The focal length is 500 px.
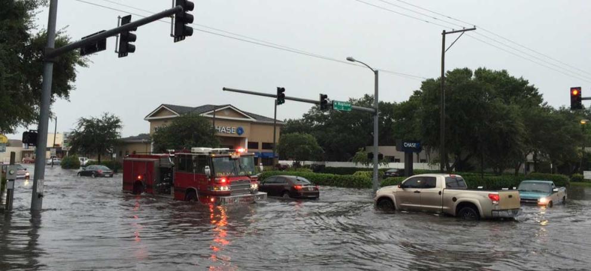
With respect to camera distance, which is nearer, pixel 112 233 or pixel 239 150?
pixel 112 233

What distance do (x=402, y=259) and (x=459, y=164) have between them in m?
40.0

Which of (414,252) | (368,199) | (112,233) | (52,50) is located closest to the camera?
(414,252)

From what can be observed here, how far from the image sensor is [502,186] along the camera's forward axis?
37.8 m

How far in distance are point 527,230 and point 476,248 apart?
13.7ft

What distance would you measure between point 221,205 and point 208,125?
3771 centimetres

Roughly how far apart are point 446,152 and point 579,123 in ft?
88.4

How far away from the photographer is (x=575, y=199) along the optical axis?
29.6 m

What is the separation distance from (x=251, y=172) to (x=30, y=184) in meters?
24.5

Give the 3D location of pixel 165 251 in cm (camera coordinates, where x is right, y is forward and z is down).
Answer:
(-264, 1009, 235)

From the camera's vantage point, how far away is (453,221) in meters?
15.9

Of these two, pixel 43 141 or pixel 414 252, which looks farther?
pixel 43 141

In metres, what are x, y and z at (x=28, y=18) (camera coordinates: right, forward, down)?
(-9.85, 18.31, -4.30)

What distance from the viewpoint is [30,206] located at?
19141 millimetres

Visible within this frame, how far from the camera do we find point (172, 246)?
10.6 metres

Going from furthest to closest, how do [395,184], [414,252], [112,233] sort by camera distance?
1. [395,184]
2. [112,233]
3. [414,252]

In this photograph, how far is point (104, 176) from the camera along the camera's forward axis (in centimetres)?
4938

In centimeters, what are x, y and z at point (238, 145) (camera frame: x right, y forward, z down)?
(-833, 7262, 153)

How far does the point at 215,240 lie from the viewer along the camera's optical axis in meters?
11.6

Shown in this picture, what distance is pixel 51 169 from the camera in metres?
69.6

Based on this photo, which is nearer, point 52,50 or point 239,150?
point 52,50

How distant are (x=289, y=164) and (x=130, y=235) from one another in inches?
2453

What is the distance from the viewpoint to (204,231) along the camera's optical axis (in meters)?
13.0
